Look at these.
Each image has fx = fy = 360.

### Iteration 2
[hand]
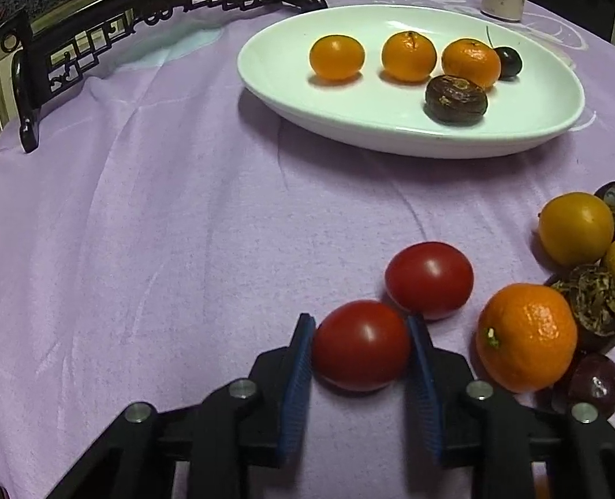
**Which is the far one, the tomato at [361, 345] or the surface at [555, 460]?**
The tomato at [361, 345]


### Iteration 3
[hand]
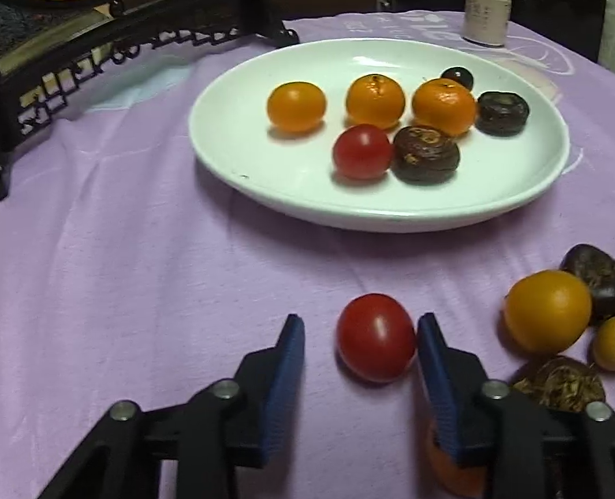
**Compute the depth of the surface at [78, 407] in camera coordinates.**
0.126 metres

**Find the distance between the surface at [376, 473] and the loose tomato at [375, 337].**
0.050 metres

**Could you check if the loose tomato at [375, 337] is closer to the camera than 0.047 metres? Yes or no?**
No

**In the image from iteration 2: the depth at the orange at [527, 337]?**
0.090 metres


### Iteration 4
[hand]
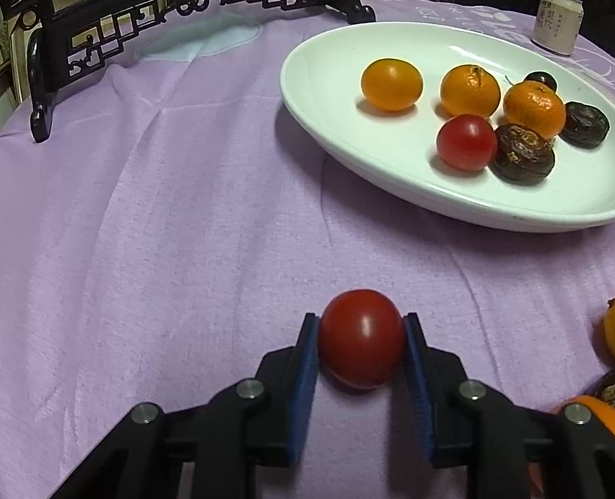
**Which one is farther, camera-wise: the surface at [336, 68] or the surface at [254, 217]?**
The surface at [336, 68]

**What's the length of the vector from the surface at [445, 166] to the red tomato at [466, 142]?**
0.023 metres


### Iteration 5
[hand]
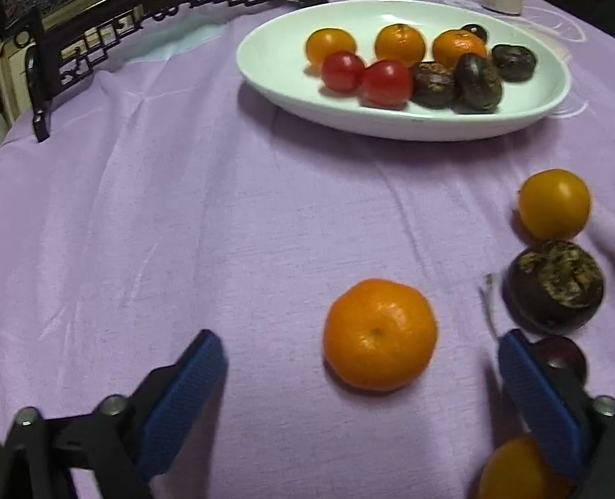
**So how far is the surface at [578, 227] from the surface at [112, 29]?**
0.480 metres

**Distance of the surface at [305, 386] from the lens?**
0.122 metres

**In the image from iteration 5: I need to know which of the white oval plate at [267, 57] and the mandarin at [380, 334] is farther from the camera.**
The white oval plate

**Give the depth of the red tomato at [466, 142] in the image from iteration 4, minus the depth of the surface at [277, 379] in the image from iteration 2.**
0.067 metres

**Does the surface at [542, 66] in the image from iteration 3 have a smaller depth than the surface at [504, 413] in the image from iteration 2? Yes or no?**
No

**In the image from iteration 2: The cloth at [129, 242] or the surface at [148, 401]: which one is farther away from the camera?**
The cloth at [129, 242]

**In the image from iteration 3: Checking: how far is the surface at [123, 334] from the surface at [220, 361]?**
0.054 metres

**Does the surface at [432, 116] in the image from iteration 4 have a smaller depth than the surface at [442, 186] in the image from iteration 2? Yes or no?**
No

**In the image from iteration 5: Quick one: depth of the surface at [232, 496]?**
0.099 metres

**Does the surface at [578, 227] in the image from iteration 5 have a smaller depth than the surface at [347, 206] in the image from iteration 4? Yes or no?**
Yes

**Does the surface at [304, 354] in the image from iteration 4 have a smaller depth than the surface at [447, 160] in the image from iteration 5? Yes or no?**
Yes

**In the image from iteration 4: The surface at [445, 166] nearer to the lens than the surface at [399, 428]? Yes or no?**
No

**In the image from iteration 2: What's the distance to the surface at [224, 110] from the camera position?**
0.239 metres

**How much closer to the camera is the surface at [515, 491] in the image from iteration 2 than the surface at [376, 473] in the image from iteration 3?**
0.061 metres

